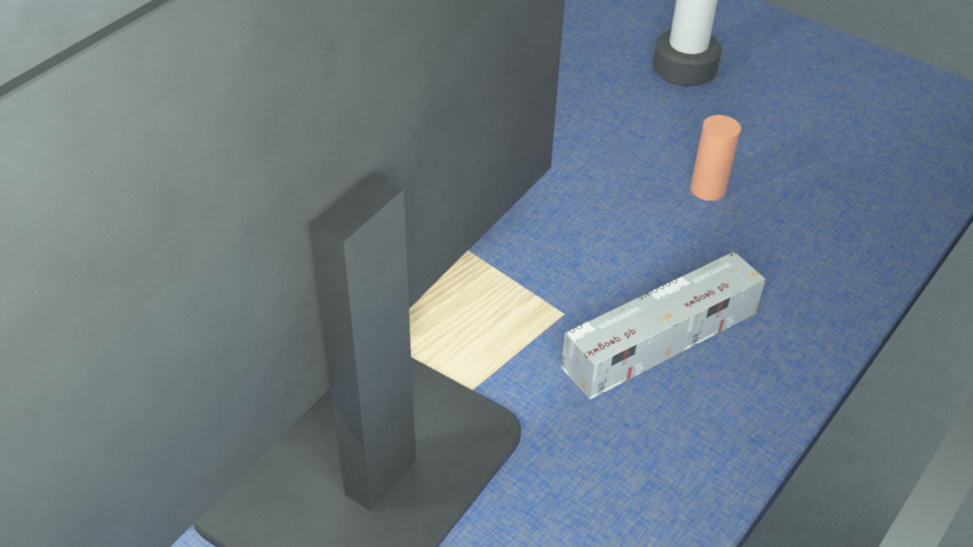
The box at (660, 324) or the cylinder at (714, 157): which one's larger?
Larger one: the box.

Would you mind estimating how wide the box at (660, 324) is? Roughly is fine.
roughly 6cm

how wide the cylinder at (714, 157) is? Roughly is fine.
Approximately 3cm.

